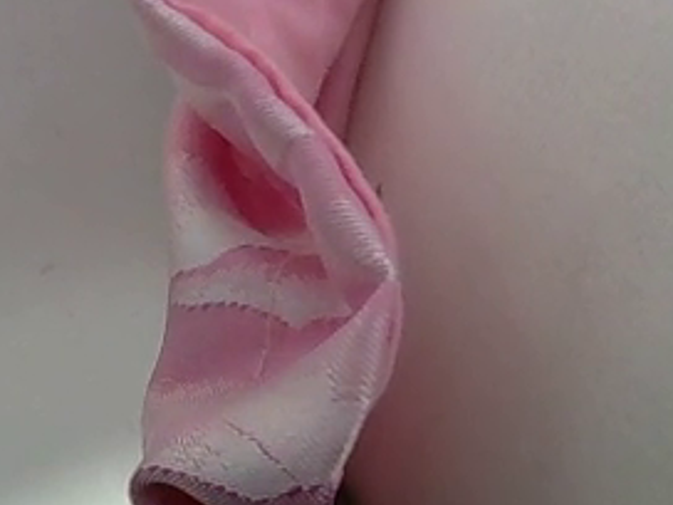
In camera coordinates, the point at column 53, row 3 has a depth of 30.6cm.
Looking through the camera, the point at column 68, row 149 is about 33.0cm away.
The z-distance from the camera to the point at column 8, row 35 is 29.5cm.
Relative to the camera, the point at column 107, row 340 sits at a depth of 38.1cm.
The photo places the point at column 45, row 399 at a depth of 36.1cm.
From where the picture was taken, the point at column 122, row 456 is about 41.6cm away.
